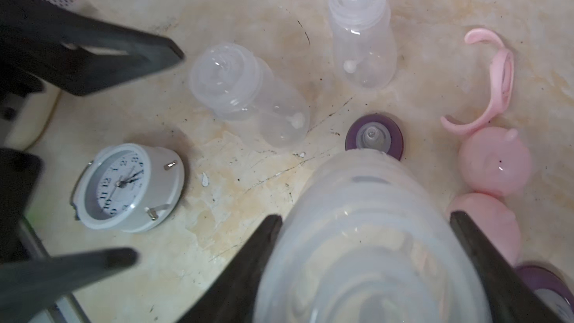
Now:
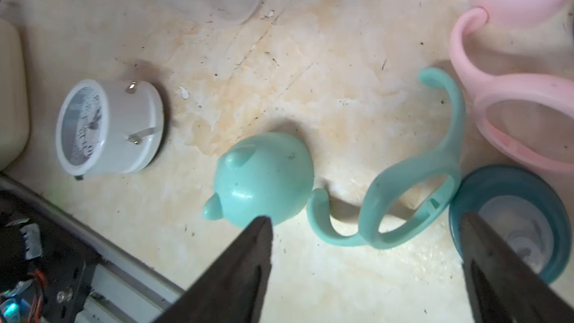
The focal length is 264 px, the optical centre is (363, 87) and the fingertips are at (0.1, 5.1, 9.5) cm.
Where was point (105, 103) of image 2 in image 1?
[147, 175]
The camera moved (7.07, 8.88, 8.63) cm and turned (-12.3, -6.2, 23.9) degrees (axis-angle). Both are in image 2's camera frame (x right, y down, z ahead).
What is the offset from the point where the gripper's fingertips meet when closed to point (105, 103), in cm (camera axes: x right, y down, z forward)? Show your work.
In image 1: (147, 175)
Lens distortion: small
Without the rotation = (147, 175) rotated by (12.3, 6.2, -23.9) degrees = (238, 176)
Disparity in x = 238 − 105 = 133 px
Pixels from centre = 238 − 363 = -125 px
Depth = (focal length × move right − pixels from centre × move ahead) / disparity = (264 × 7.07 − (-125) × 8.63) / 133 = (1866.48 − (-1078.75)) / 133 = 2945.23 / 133 = 22.1 cm
Right of the camera = (x − centre x) × depth / focal length = (105 − 363) × 22.1 / 264 = -21.6 cm
Down from the camera = (y − centre y) × depth / focal length = (103 − 87) × 22.1 / 264 = 1.3 cm
From the fingertips = (right, down, depth) − fingertips = (-21.6, 1.3, 22.1) − (0.1, 5.1, 9.5) = (-21.7, -3.8, 12.6) cm
Between the fingers? no
